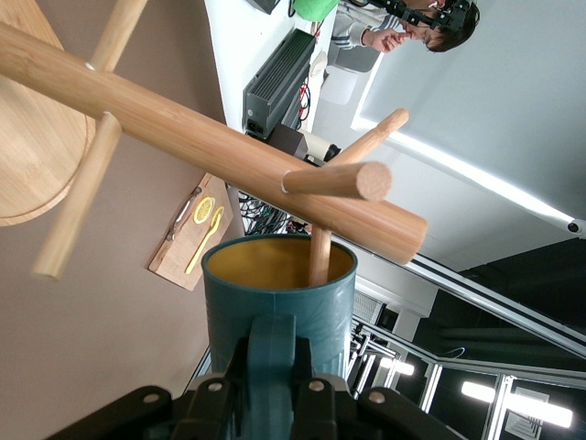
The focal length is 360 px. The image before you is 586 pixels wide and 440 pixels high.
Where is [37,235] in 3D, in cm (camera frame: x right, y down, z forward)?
(-25.4, 1.1, 34.6)

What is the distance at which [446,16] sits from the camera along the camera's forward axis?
1.07 m

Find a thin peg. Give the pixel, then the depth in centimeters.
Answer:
(320, 257), 17.1 centimeters

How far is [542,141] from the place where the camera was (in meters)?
2.74

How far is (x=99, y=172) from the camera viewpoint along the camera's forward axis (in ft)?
0.50

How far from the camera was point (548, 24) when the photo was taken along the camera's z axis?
6.760 ft

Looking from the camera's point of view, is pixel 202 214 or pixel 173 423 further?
pixel 202 214

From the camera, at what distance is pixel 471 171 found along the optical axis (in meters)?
3.25

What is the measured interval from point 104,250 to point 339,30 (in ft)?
4.65

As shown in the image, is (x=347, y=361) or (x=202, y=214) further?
(x=202, y=214)

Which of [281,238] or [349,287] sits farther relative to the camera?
[281,238]

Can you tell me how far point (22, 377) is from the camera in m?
0.43

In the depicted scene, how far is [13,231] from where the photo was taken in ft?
1.03

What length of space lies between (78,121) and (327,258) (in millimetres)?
279

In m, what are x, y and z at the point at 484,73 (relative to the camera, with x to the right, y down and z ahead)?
(1.321, -1.049, 2.461)

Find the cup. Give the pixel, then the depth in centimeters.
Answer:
(275, 307), 14.7 centimeters

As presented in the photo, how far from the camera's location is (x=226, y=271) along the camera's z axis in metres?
0.19

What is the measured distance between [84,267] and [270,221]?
1188 mm

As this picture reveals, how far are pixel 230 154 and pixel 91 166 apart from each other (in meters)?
0.06
